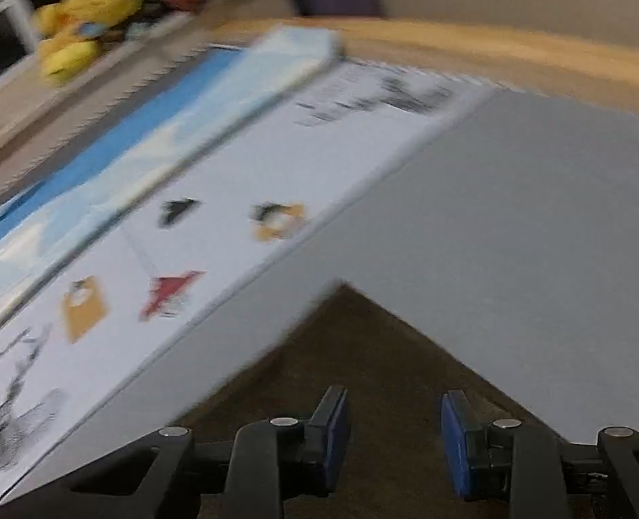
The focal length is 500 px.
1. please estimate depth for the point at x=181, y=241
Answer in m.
0.56 m or so.
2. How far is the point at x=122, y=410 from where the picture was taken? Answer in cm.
Maybe 40 cm.
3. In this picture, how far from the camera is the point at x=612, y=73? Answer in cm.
39 cm.
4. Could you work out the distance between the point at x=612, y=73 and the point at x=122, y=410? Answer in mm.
Somewhere around 540 mm.
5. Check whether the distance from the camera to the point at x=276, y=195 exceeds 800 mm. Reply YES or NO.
NO
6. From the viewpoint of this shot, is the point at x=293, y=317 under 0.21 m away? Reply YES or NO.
NO
